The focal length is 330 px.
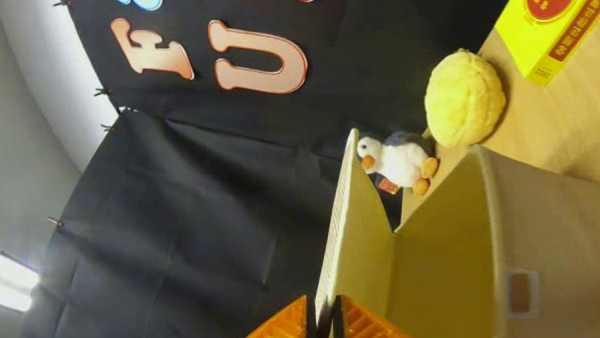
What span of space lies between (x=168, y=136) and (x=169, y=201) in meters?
0.328

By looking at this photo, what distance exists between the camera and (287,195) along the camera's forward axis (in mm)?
1201

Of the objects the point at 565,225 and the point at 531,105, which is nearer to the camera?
the point at 565,225

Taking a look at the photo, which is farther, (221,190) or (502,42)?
(221,190)

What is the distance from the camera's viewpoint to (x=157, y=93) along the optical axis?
1.166m

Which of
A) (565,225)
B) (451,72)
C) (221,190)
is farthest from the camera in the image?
(221,190)

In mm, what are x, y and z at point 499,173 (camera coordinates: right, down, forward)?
(142, 5, 202)

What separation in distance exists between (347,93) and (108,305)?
1125 millimetres

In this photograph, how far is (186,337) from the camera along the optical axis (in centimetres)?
88.8

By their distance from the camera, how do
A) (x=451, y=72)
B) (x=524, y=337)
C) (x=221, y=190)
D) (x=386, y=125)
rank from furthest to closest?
(x=221, y=190) → (x=386, y=125) → (x=451, y=72) → (x=524, y=337)

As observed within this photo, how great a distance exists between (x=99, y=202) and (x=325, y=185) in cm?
86.7

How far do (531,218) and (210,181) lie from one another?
1124 millimetres

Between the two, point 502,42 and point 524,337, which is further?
point 502,42

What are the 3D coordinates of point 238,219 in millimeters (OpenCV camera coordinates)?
(-218, 207, 1133)

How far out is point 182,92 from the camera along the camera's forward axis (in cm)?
111.7

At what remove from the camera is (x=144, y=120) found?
1285 millimetres

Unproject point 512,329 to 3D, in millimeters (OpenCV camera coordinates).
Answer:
(119, 106, 135)

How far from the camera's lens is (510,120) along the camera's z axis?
0.430m

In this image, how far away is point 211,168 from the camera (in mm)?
1220

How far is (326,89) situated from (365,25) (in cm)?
27.6

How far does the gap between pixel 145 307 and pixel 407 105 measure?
1.119 m

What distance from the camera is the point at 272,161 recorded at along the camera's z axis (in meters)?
1.251

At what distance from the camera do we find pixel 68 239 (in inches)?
38.03
